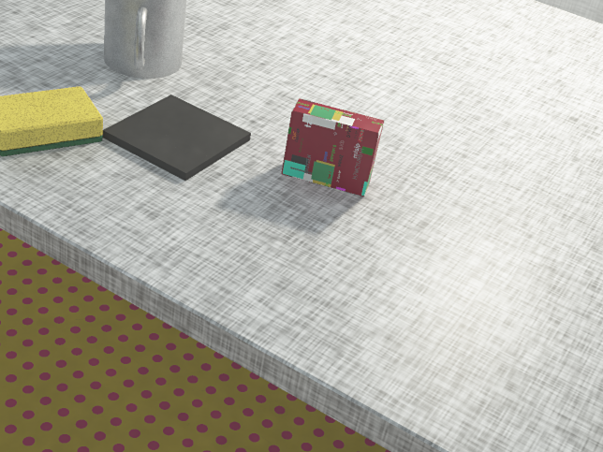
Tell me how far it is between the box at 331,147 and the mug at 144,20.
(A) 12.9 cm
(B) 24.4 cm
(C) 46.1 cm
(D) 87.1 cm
(B) 24.4 cm
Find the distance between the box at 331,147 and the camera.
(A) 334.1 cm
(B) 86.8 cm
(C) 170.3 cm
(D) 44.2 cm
(B) 86.8 cm
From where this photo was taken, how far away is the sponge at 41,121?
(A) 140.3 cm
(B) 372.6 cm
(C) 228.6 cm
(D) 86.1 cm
(D) 86.1 cm
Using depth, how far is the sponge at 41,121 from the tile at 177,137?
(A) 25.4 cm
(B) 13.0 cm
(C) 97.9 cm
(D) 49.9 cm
(B) 13.0 cm
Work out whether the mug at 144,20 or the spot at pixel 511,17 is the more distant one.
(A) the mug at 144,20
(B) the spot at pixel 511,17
(B) the spot at pixel 511,17
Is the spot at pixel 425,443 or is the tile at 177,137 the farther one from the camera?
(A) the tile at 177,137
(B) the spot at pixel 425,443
(A) the tile at 177,137
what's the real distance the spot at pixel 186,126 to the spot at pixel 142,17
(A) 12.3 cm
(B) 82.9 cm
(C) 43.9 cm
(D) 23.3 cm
(A) 12.3 cm
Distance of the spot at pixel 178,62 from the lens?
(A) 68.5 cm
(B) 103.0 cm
(B) 103.0 cm
